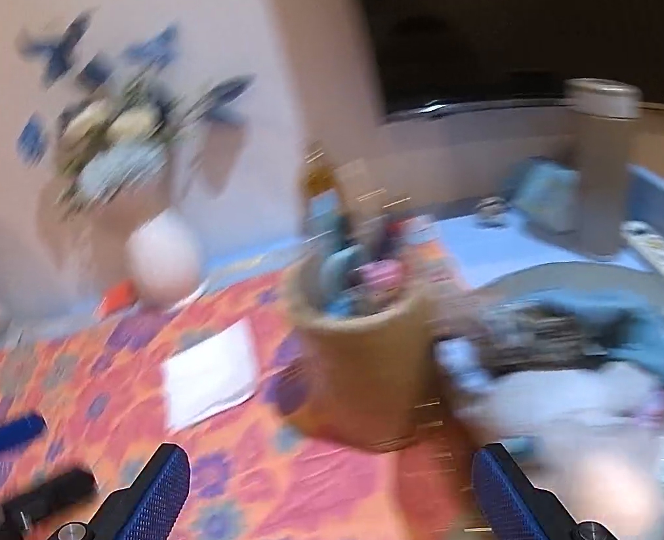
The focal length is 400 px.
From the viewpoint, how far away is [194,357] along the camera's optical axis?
0.39m

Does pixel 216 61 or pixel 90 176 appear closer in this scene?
pixel 90 176

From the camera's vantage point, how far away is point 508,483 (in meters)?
0.08

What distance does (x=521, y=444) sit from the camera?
16.5 centimetres

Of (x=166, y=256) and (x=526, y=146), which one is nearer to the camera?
(x=166, y=256)

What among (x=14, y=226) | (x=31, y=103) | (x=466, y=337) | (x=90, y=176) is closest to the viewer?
(x=466, y=337)

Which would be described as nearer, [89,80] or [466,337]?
[466,337]

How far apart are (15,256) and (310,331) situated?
643 millimetres

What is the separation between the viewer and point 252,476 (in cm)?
26.7

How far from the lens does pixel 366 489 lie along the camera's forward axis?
0.24 metres

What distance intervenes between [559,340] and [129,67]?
547mm

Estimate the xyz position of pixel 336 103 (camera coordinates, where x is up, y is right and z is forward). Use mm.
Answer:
(220, 7, 502)

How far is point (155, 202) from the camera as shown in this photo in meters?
0.46

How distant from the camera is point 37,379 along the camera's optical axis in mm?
444

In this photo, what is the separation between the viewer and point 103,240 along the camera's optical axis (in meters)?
0.57

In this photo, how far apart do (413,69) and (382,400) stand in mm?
341

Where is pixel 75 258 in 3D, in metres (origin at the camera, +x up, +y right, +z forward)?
(0.036, -0.424, 0.576)

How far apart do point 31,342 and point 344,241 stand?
22.51 inches

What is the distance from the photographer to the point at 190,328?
446 millimetres

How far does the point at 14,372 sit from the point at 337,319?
0.57 metres

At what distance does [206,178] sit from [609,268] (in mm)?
495

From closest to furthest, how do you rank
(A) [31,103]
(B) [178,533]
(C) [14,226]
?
(B) [178,533], (A) [31,103], (C) [14,226]

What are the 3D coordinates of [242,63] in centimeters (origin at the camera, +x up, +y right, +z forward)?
(26.8, -11.1, 46.2)
